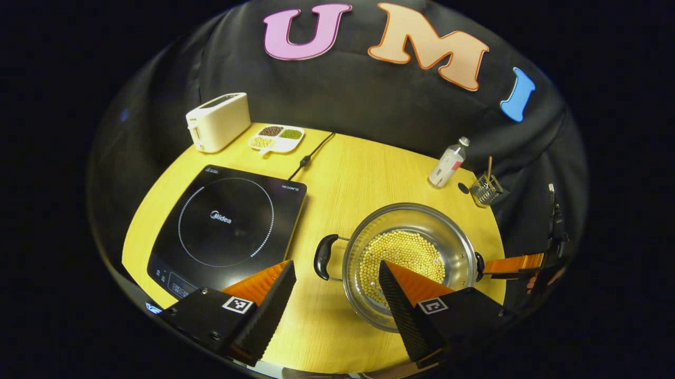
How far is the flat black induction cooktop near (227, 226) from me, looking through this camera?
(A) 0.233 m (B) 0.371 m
(A) 0.233 m
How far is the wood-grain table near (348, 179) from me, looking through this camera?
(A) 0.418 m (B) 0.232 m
(A) 0.418 m
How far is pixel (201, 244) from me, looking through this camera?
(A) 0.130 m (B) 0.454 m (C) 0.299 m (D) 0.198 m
(D) 0.198 m
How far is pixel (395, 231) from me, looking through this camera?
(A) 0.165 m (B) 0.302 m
(B) 0.302 m
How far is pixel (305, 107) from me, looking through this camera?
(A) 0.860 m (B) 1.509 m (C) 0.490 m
(C) 0.490 m
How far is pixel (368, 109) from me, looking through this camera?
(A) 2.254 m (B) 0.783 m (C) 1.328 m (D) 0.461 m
(D) 0.461 m
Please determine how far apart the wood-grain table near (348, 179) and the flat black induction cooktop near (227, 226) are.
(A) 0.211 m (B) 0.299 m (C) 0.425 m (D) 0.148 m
(B) 0.299 m
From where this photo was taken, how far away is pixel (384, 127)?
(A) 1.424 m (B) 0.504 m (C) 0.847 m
(B) 0.504 m
